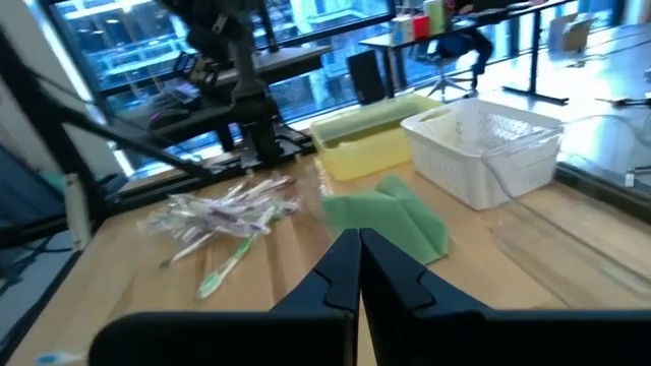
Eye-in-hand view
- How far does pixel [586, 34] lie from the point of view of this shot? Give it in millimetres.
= 3513
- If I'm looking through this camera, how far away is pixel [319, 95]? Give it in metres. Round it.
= 3.55
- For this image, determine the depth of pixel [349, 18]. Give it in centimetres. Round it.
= 335
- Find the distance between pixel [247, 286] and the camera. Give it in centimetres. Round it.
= 40
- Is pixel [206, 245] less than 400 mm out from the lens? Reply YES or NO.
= NO
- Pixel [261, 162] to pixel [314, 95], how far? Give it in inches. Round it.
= 117
